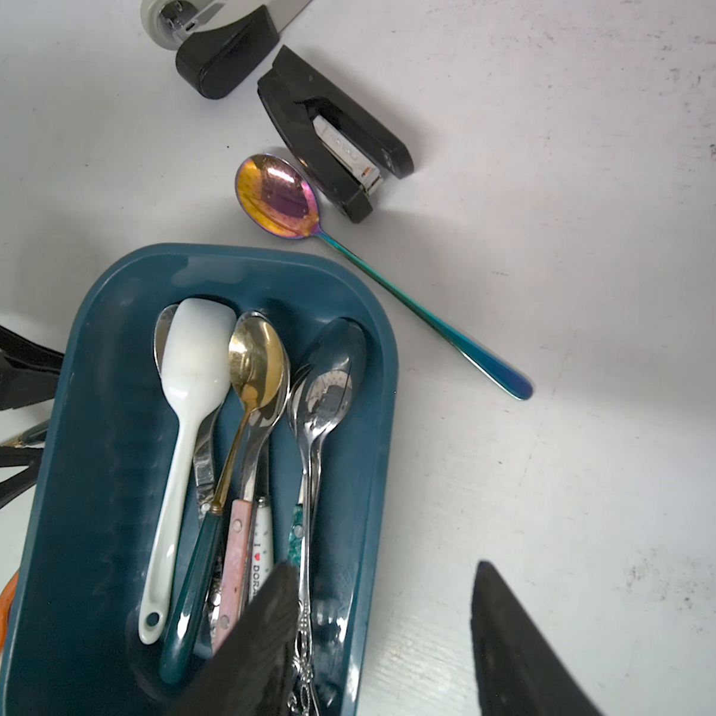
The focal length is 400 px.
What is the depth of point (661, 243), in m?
0.213
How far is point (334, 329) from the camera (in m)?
0.230
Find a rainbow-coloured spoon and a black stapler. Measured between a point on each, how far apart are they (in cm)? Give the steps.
Rainbow-coloured spoon: pixel (274, 190), depth ≈ 23.6 cm
Black stapler: pixel (338, 140), depth ≈ 22.9 cm
Offset in the image plane ≈ 4.5 cm
Depth offset = 23.6 - 22.9 = 0.7 cm
Straight-line distance = √(offset in the image plane² + depth offset²) = √(4.5² + 0.7²) = 4.6 cm
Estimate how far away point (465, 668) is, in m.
0.205
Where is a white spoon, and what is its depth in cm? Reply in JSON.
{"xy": [194, 361], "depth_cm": 22.7}
